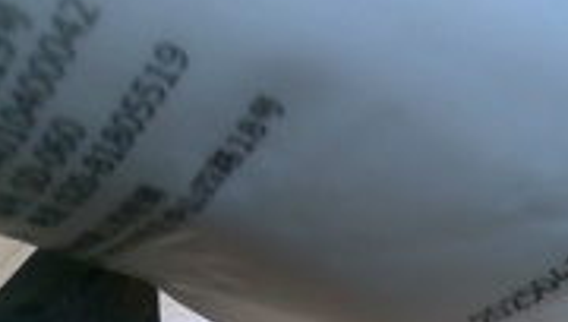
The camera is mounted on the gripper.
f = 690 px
> Estimate the distance that separates point (317, 45) and point (250, 39). [centimeters] Return JSON.
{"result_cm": 0.5}
> What's the distance to point (449, 45) from the camera position in centimeters? Return JSON.
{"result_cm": 5.0}
> Which lies at the greater depth: point (231, 279) or point (317, 45)? Return JSON.
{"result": "point (231, 279)"}
> Please report the distance between the lens and point (228, 137). [centimeters] Return JSON.
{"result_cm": 5.4}
